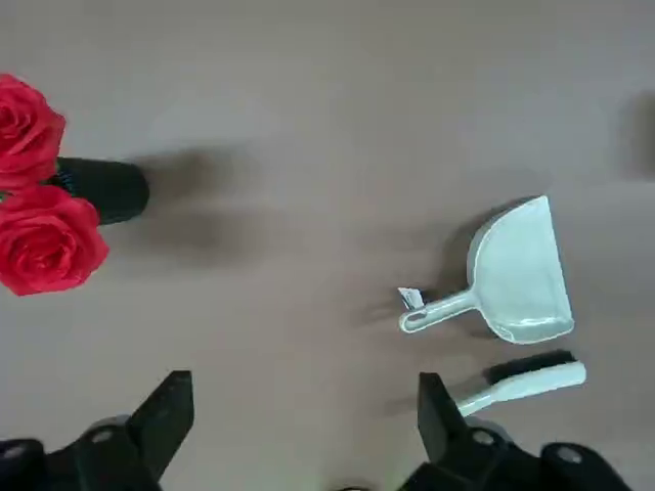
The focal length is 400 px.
the depth at pixel (472, 280)?
Options: 89 centimeters | 126 centimeters | 177 centimeters | 63 centimeters
63 centimeters
the depth at the dustpan located at (518, 276)?
Options: 65 centimeters | 41 centimeters
65 centimeters
the depth at pixel (292, 456)?
Options: 34 centimeters | 72 centimeters
72 centimeters
